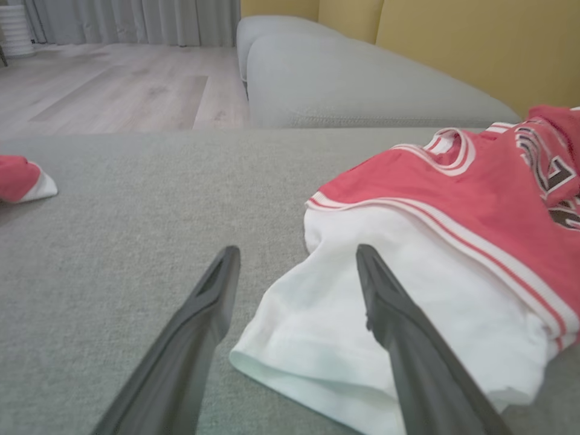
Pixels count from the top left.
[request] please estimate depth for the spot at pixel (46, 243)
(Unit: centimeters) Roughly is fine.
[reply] 18
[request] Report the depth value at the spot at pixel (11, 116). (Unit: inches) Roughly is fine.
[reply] 53
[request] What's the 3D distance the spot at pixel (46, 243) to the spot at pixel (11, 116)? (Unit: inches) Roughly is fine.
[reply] 67
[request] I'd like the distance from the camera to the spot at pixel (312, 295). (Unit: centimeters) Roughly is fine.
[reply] 14
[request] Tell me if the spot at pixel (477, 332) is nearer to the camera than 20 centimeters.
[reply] yes
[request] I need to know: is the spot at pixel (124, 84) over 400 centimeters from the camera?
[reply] no
